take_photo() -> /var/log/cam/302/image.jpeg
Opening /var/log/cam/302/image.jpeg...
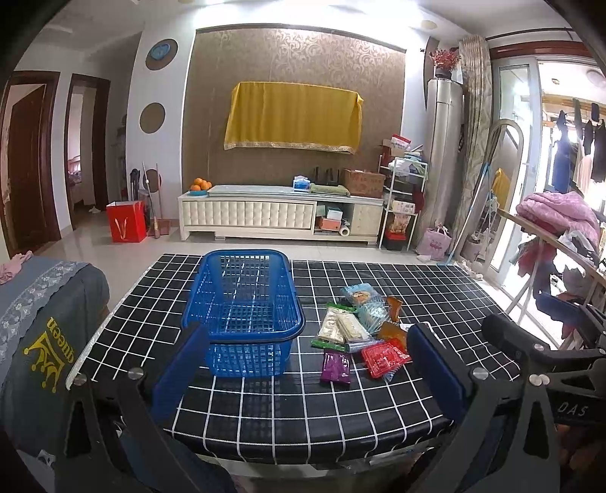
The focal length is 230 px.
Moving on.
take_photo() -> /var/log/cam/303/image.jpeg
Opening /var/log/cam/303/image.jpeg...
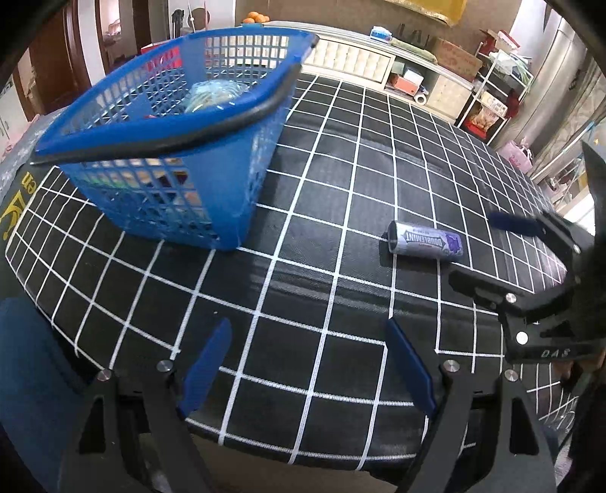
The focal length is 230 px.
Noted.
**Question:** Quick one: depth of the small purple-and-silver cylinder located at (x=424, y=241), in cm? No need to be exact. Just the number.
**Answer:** 18

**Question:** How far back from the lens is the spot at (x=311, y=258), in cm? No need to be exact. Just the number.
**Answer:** 19

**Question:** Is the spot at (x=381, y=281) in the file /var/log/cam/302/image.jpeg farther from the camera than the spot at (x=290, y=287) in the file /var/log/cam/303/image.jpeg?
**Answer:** yes

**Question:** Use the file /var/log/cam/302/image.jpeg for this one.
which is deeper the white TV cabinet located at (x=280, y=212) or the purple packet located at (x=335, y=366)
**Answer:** white TV cabinet

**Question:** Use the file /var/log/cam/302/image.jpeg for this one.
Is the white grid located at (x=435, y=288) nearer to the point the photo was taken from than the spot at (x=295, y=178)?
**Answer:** yes

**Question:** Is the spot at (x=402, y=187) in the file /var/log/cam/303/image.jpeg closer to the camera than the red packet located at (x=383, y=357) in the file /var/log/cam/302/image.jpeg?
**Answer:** yes

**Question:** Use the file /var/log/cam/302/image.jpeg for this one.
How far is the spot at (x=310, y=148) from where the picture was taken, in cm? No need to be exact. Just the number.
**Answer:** 191

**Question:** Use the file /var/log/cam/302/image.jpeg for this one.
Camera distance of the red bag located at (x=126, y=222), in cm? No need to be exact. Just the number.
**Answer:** 160

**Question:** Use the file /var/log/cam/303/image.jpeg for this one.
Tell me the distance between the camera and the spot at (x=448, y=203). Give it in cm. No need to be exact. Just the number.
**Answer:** 25

